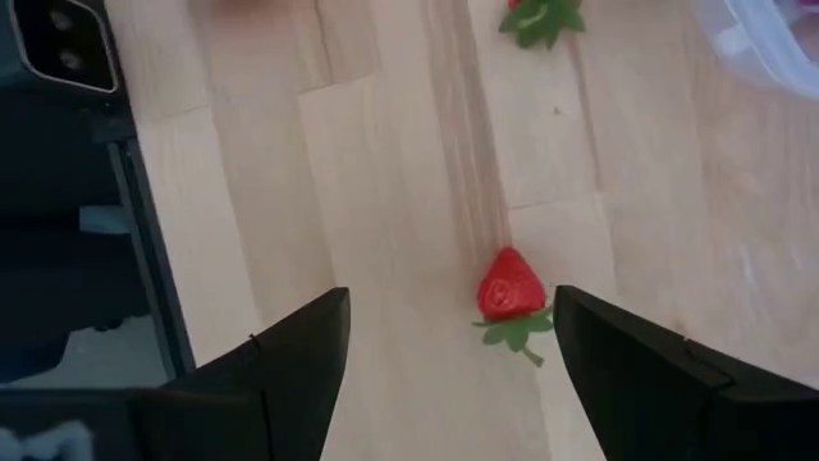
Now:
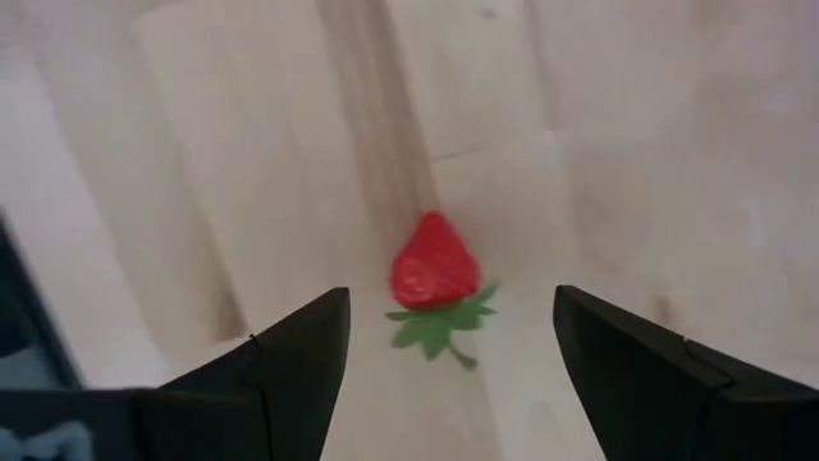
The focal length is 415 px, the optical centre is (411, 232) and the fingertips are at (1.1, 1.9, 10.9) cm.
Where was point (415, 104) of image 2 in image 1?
[499, 169]
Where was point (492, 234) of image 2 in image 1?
[552, 266]
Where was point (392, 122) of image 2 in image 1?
[481, 182]
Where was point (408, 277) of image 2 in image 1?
[497, 292]
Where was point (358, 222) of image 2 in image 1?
[449, 252]
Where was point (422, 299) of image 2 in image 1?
[508, 308]
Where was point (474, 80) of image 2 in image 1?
[544, 155]
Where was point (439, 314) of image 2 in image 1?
[517, 321]
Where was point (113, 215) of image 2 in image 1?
[251, 233]
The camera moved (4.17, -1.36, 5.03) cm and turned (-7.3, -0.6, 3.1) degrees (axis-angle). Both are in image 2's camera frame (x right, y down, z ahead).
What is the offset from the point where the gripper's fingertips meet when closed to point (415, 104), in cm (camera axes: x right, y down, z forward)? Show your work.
In image 1: (499, 169)
Lens distortion: small
Without the rotation = (499, 169) rotated by (7.3, 0.6, -3.1) degrees = (501, 108)
Shift in x = 501 - 415 = 86 px
Pixels from centre = 501 - 411 = 90 px
Depth = (focal length · move right - pixels from centre · move ahead) / shift = (415 · 4.17 - 90 · 5.03) / 86 = (1730.55 - 452.7) / 86 = 1277.85 / 86 = 14.9 cm
Right of the camera = (x - centre x) · depth / focal length = (415 - 411) · 14.9 / 415 = 0.1 cm
Down from the camera = (y - centre y) · depth / focal length = (104 - 232) · 14.9 / 415 = -4.6 cm
Offset = (right, down, depth) - fingertips = (0.1, -4.6, 14.9) - (1.1, 1.9, 10.9) = (-1.0, -6.5, 4.0) cm
Is that point where the fingertips would close? no
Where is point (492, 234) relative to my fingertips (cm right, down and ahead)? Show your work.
In image 1: (552, 266)
Lens distortion: small
Without the rotation = (552, 266) rotated by (7.3, 0.6, -3.1) degrees = (557, 205)
Shift in x = 557 - 492 = 65 px
Pixels from centre = 557 - 411 = 146 px
Depth = (focal length · move right - pixels from centre · move ahead) / shift = (415 · 4.17 - 146 · 5.03) / 65 = (1730.55 - 734.38) / 65 = 996.17 / 65 = 15.3 cm
Right of the camera = (x - centre x) · depth / focal length = (492 - 411) · 15.3 / 415 = 3.0 cm
Down from the camera = (y - centre y) · depth / focal length = (234 - 232) · 15.3 / 415 = 0.1 cm
Offset = (right, down, depth) - fingertips = (3.0, 0.1, 15.3) - (1.1, 1.9, 10.9) = (1.9, -1.8, 4.4) cm
Is that point where the fingertips would close? no
